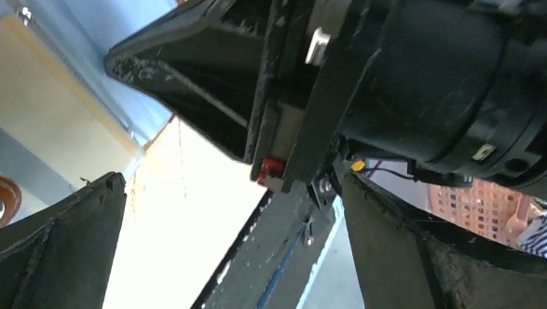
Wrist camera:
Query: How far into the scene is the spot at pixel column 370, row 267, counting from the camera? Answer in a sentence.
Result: The scene depth at the spot at pixel column 370, row 267 is 12.4 centimeters.
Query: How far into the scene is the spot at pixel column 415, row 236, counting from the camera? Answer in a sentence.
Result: The scene depth at the spot at pixel column 415, row 236 is 9.5 centimeters.
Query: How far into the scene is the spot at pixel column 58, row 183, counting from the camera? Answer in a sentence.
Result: The scene depth at the spot at pixel column 58, row 183 is 16.3 centimeters.
